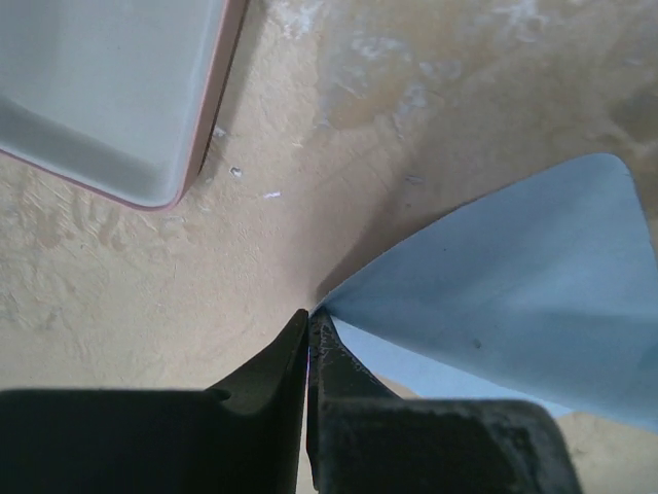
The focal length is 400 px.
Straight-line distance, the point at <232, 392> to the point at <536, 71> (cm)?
I'd say 9.9 centimetres.

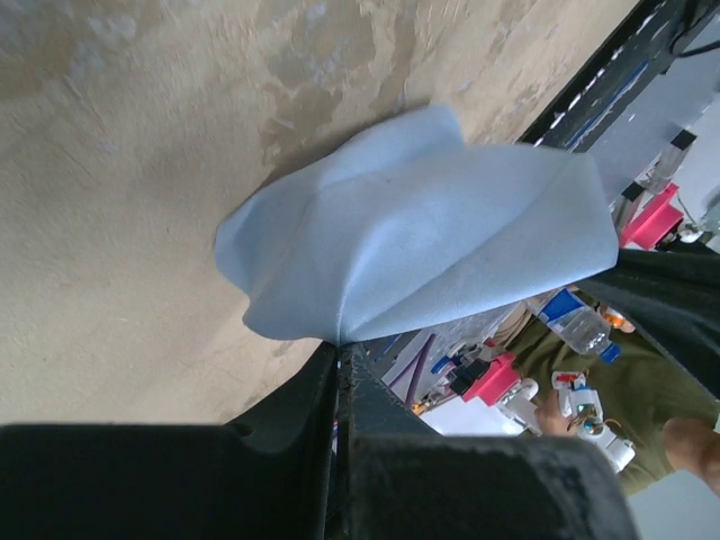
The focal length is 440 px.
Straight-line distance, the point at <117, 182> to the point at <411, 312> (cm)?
I'd say 9.4 centimetres.

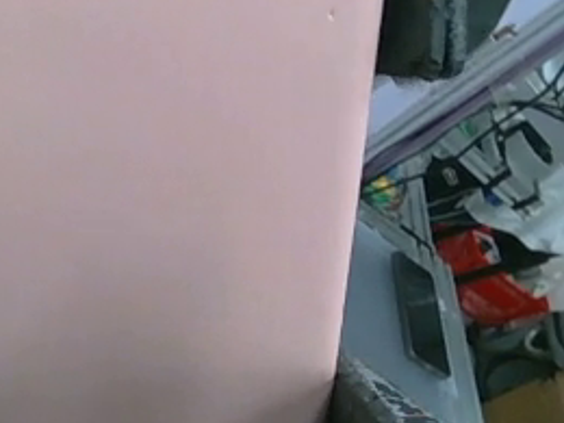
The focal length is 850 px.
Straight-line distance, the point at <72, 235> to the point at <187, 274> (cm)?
I'd say 1.6 centimetres.

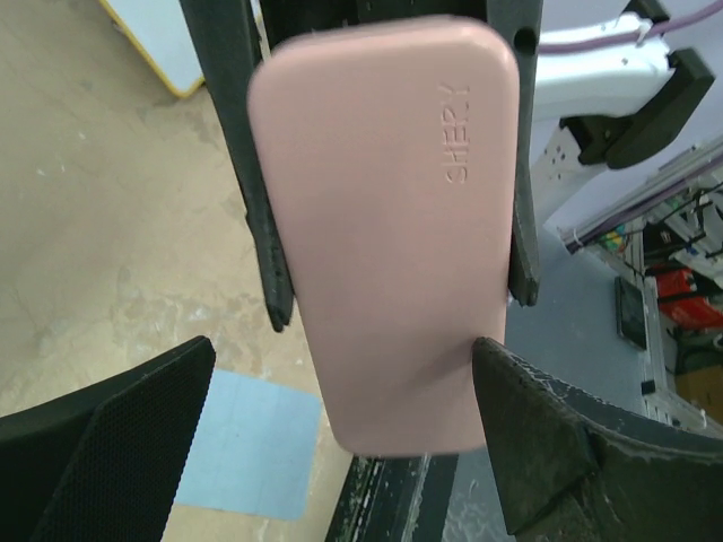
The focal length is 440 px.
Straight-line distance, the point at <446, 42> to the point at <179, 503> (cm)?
I'd say 46.2 centimetres.

